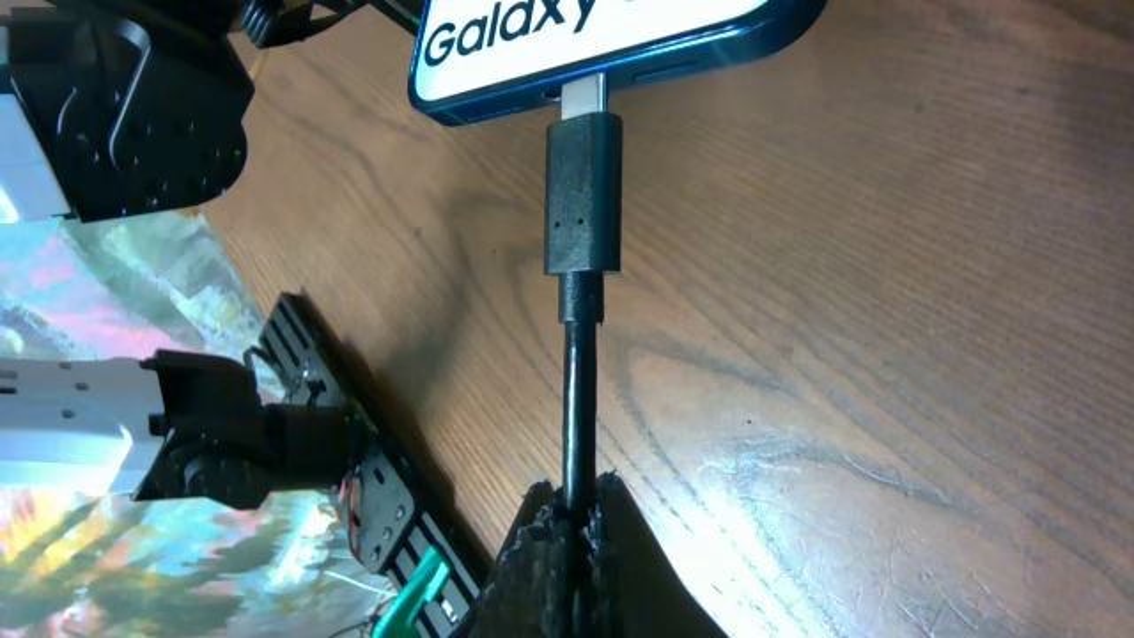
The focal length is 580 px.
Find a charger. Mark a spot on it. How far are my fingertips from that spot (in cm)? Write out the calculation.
Where the fingertips would meet: pixel (560, 527), depth ≈ 9.5 cm
Charger: pixel (583, 195), depth ≈ 9.2 cm
Forward = object depth - fingertip depth = 9.2 - 9.5 = -0.3 cm
Right of the fingertips ≈ 0.4 cm
Down from the fingertips ≈ -5.4 cm
Straight-line distance = √(forward² + right² + down²) = √((-0.3)² + 0.4² + (-5.4)²) = 5.4 cm
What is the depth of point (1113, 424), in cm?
20.9
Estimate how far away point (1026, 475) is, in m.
0.22
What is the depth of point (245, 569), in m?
1.25
